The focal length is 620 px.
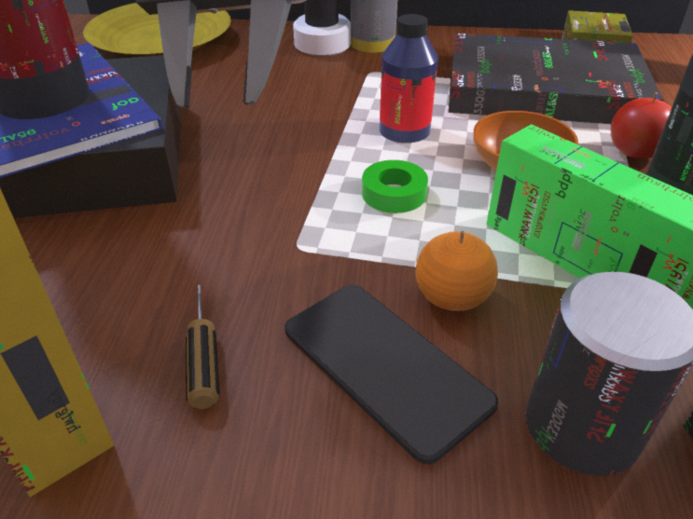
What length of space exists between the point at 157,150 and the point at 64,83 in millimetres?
110

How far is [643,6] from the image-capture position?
1.038m

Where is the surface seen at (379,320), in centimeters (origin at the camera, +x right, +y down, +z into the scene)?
(2.5, 4.6, 47.6)

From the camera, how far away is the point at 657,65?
0.836 m

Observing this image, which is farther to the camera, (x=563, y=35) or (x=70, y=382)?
(x=563, y=35)

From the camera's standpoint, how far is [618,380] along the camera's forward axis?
1.071 feet

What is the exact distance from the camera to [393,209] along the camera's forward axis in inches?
23.12

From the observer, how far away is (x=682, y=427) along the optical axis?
415 mm

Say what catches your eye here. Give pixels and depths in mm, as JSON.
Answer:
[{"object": "book", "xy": [64, 130], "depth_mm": 561}, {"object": "screwdriver", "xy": [201, 361], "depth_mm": 428}, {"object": "phone", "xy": [393, 373], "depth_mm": 438}]

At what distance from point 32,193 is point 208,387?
0.955ft

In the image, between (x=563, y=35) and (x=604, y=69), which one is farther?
(x=563, y=35)

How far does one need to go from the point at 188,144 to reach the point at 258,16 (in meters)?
0.322

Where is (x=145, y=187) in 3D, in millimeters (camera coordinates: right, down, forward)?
(-189, -68, 588)

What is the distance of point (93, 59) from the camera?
2.220 ft

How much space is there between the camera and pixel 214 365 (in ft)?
1.424

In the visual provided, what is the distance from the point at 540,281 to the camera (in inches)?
20.45

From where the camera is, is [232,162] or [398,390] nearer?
[398,390]

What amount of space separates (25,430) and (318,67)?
617mm
